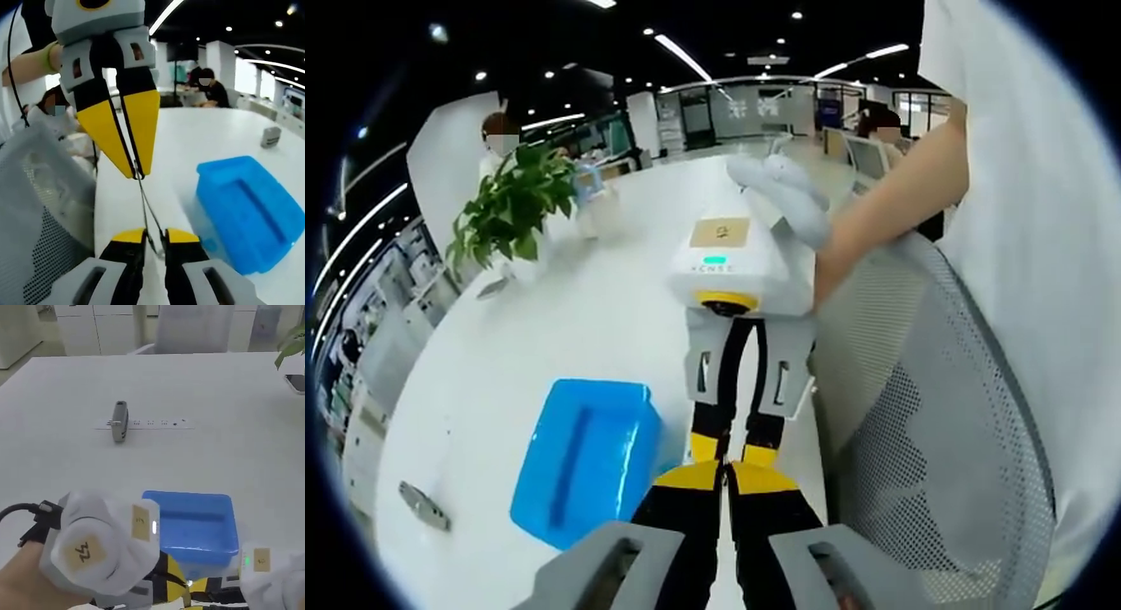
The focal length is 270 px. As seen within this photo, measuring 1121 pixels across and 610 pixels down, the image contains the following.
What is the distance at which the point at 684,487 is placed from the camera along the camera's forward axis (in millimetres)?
77

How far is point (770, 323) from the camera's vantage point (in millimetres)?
156

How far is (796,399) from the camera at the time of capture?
15.1 centimetres

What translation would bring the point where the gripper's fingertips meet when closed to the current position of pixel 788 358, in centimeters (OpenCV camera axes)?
(3.2, -4.2, 3.8)

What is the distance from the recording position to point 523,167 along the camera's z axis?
380 mm

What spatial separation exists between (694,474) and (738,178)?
0.12 metres

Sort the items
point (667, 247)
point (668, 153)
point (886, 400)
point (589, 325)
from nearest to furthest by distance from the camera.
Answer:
1. point (886, 400)
2. point (589, 325)
3. point (667, 247)
4. point (668, 153)

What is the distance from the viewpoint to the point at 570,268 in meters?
0.54

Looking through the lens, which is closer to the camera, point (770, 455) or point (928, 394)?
point (770, 455)

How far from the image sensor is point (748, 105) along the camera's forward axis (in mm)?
4010

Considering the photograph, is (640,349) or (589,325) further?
(589,325)

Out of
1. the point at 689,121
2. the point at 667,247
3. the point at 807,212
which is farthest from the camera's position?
the point at 689,121

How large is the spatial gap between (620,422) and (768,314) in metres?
0.21

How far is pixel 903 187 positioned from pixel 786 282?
0.16 m

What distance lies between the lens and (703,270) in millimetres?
103

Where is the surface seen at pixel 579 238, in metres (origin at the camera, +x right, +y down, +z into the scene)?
(-0.438, -0.271, 0.677)

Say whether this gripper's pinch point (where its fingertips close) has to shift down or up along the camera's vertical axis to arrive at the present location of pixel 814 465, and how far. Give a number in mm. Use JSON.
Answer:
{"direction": "down", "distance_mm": 63}

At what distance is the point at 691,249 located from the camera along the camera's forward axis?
10.7 centimetres

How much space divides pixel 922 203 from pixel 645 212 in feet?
2.39

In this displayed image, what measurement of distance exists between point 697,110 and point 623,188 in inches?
187.20

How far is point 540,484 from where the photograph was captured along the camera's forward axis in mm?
183

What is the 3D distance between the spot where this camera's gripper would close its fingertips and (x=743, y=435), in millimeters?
135

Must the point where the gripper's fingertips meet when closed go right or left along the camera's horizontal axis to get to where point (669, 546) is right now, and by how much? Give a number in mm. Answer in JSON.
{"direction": "left", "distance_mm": 17}

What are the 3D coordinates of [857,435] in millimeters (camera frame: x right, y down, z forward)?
(131, 107, 236)

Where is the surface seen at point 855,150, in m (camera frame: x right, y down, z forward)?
(0.731, -1.037, 1.173)

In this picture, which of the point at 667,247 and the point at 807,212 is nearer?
the point at 807,212

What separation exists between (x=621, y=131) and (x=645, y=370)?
177.8 centimetres
